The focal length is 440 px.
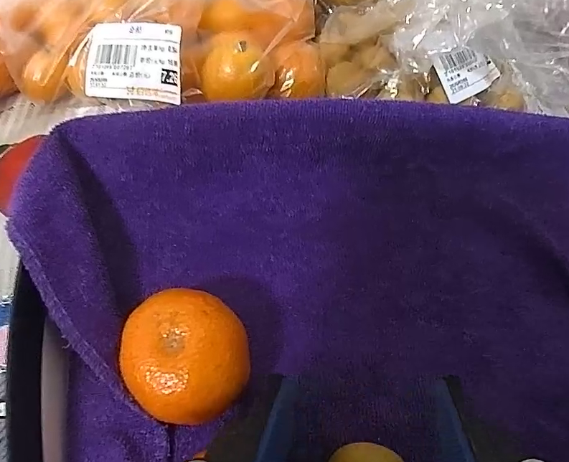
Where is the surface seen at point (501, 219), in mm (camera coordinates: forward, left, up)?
(176, -94, 6)

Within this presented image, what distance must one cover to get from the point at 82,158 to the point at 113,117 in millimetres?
19

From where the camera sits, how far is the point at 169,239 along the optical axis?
0.538ft

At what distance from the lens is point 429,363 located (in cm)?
14.4

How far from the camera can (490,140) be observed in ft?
0.568

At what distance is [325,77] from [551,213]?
124 mm

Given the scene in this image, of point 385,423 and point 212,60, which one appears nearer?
point 385,423

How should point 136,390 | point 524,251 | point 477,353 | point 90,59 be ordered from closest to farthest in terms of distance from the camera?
point 136,390 → point 477,353 → point 524,251 → point 90,59

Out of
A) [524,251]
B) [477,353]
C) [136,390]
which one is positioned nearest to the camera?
[136,390]

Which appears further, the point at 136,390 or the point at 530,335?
the point at 530,335

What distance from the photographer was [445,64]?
188mm

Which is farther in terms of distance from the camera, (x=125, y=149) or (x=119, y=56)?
(x=119, y=56)

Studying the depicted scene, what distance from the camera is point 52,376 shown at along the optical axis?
0.409ft

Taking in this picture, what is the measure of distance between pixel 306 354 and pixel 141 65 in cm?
14.4

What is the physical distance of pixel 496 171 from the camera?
0.181m

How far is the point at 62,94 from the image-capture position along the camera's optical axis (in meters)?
0.205

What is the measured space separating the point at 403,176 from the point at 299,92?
0.063 meters

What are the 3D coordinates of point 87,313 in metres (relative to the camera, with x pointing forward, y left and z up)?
(0.132, 0.065, -0.025)

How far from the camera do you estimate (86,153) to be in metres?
0.154

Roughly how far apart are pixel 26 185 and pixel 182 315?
0.078m

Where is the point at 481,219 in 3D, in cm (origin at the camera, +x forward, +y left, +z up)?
(17.5, -8.4, 0.6)

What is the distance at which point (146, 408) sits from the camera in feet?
0.387

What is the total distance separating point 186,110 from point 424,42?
0.110 meters
